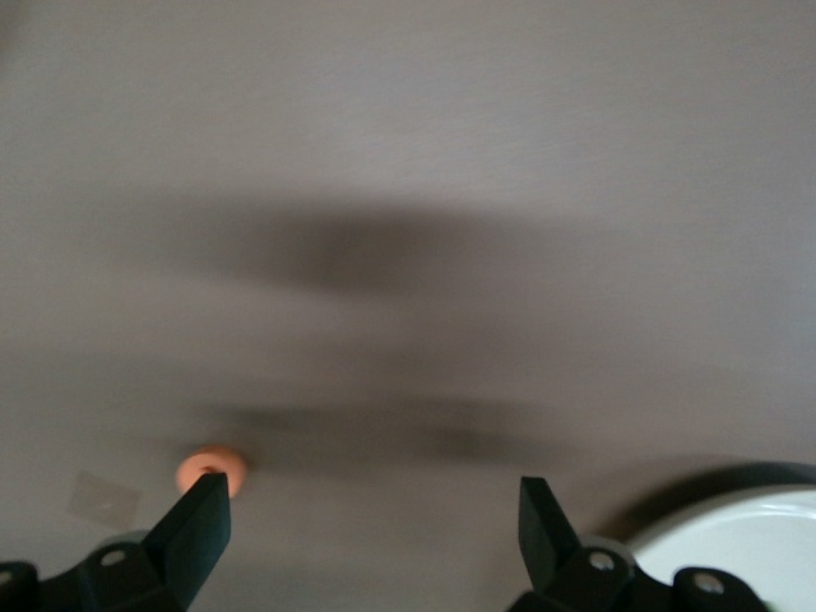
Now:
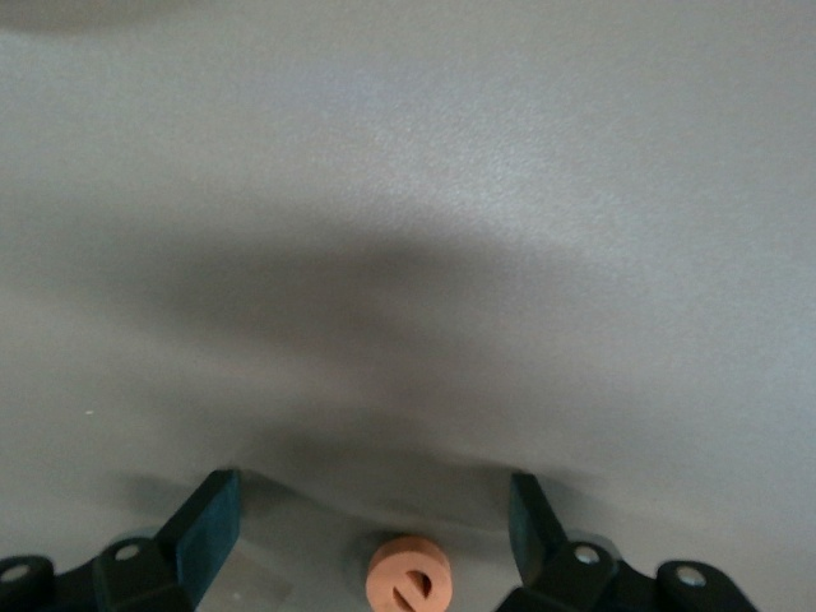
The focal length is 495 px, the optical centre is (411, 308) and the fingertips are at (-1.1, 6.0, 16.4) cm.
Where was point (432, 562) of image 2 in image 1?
[227, 464]
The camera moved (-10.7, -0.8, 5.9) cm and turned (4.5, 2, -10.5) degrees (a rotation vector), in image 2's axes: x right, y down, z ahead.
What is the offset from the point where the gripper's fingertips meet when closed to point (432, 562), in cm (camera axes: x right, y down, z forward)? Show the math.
Same point in image 1: (227, 464)
Lens distortion: small
Without the rotation = (227, 464) rotated by (-4.5, -2, 10.5) degrees = (172, 471)
Parallax in x = 172 - 432 = -260 px
Pixels from centre = 172 - 411 = -239 px
Depth = (focal length · move right - pixels from centre · move ahead) / parallax = (495 · (-10.7) - (-239) · 5.9) / (-260) = (-5296.5 - (-1410.1)) / (-260) = -3886.4 / (-260) = 14.9 cm
Right of the camera = (x - centre x) · depth / focal length = (432 - 411) · 14.9 / 495 = 0.6 cm
Down from the camera = (y - centre y) · depth / focal length = (562 - 308) · 14.9 / 495 = 7.6 cm
From the fingertips = (right, down, depth) - fingertips = (0.6, 7.6, 14.9) - (-1.1, 6.0, 16.4) = (1.7, 1.6, -1.5) cm
Between the fingers? maybe
